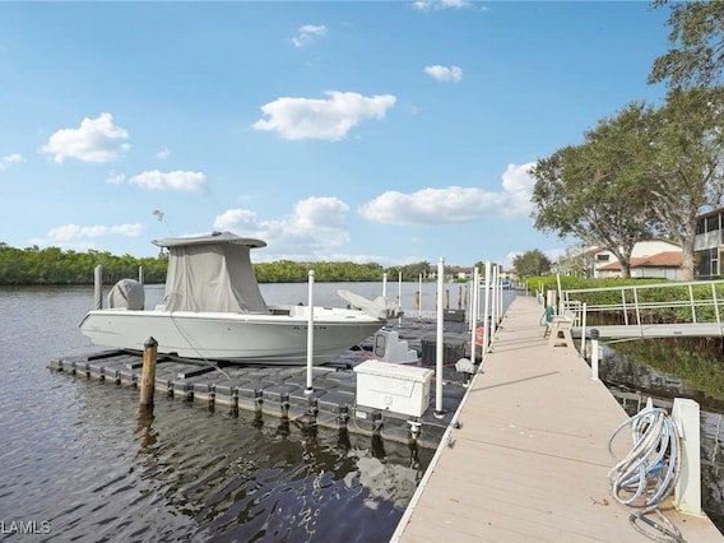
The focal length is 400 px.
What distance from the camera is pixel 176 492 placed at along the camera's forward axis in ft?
17.3

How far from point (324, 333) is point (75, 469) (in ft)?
15.9

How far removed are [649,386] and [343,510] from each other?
9446 mm

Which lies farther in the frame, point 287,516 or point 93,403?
point 93,403

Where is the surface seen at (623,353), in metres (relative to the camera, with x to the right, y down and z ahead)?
(9.55, 3.01, 14.55)

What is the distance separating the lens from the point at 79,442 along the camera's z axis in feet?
22.5

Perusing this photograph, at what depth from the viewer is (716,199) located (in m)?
19.5

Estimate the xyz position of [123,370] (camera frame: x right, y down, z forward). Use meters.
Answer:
(-5.82, 2.41, 10.00)

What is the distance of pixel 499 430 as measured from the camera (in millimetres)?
4970

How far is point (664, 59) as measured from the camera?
14.6 meters

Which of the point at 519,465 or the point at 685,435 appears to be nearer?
the point at 685,435

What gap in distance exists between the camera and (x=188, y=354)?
1020 cm

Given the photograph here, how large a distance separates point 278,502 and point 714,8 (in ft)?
60.6

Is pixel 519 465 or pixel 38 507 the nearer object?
pixel 519 465

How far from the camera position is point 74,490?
5.35 m

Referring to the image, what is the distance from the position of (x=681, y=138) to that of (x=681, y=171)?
2.46 m

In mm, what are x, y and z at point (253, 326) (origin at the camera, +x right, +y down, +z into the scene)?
(-2461, 1259, 9204)

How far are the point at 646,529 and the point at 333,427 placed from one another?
4.75 meters

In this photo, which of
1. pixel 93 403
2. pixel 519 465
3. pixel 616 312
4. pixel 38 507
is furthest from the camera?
pixel 616 312

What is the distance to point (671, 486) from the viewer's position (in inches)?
128

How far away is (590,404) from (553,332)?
4.73 meters

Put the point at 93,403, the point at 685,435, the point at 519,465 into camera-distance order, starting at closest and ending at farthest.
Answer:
1. the point at 685,435
2. the point at 519,465
3. the point at 93,403

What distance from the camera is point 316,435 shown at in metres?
6.81
